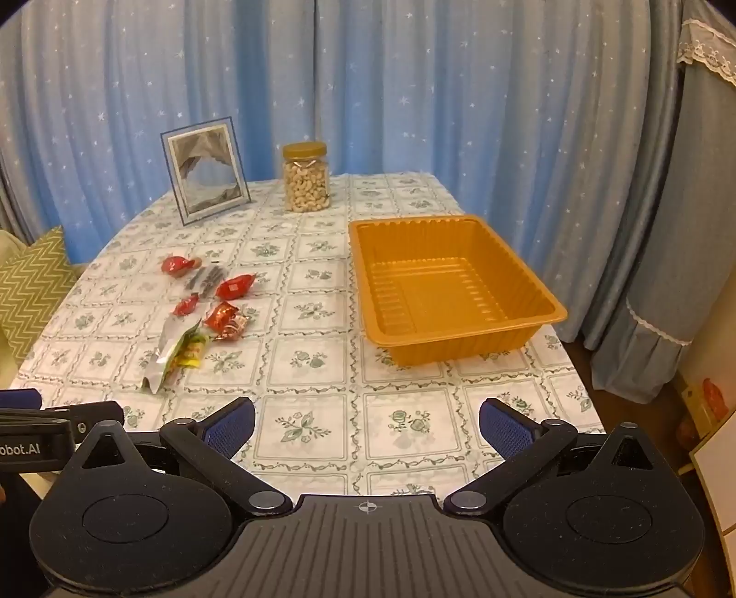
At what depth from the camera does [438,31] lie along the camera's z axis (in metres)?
0.66

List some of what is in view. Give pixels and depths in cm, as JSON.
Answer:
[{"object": "floral tablecloth", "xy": [322, 367], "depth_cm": 36.4}, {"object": "dark striped packet", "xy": [205, 278], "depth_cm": 47.3}, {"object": "empty orange plastic tray", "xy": [452, 287], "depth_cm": 47.6}]

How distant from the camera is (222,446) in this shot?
0.303 feet

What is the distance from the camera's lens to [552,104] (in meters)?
0.80

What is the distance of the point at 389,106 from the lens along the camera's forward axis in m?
0.83

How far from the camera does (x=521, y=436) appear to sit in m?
0.09

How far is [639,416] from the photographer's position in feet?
3.56

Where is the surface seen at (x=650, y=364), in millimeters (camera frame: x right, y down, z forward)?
(1118, 181, 1008)

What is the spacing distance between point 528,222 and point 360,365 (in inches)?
36.72

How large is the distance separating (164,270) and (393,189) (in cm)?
54.5

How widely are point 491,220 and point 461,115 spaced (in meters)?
0.38

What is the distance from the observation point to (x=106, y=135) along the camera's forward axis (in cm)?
74.7

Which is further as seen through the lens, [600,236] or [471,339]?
[600,236]

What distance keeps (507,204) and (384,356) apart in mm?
878

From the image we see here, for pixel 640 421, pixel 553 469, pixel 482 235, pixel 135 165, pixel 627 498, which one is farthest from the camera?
pixel 640 421

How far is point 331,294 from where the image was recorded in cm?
46.8

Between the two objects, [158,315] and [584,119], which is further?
[584,119]

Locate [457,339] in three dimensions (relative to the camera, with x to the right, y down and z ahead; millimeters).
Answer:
(87, 20, 324)
